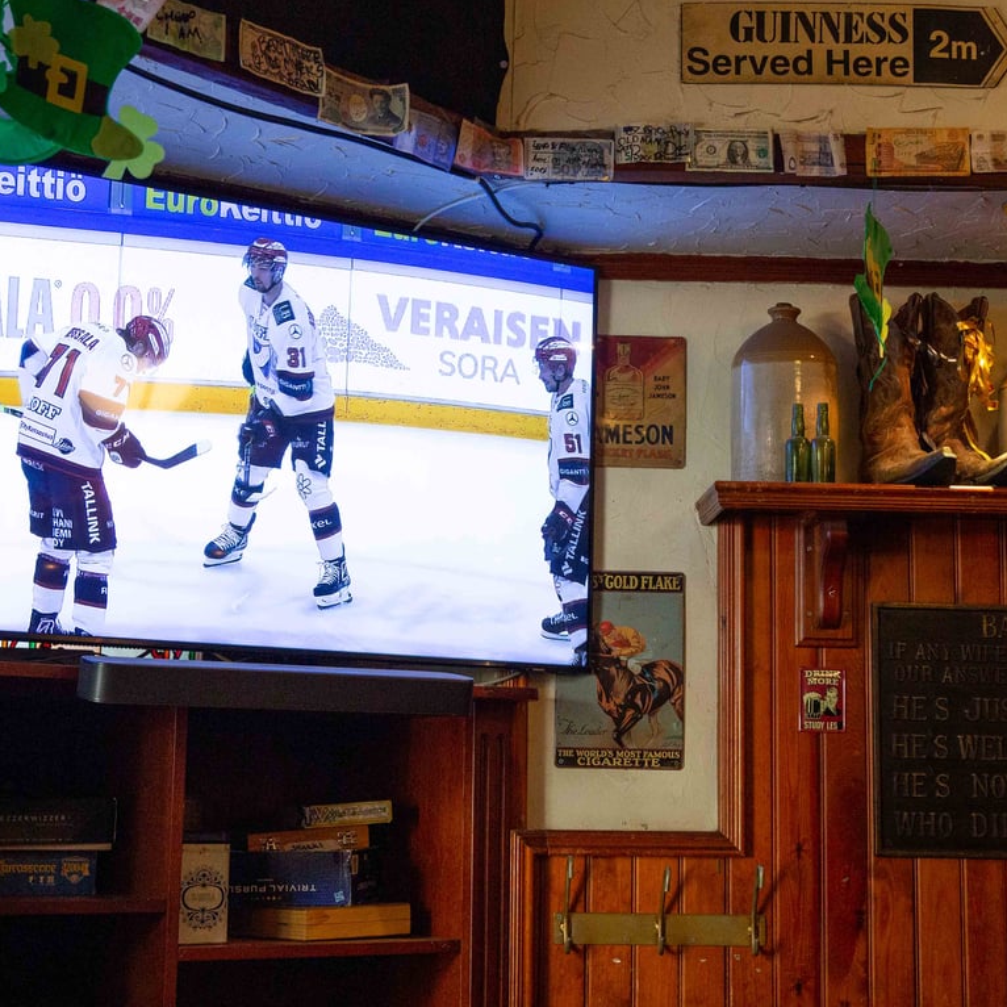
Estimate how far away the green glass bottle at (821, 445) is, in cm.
323.6
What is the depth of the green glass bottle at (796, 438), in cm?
323.8
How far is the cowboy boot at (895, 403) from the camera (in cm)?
332.4
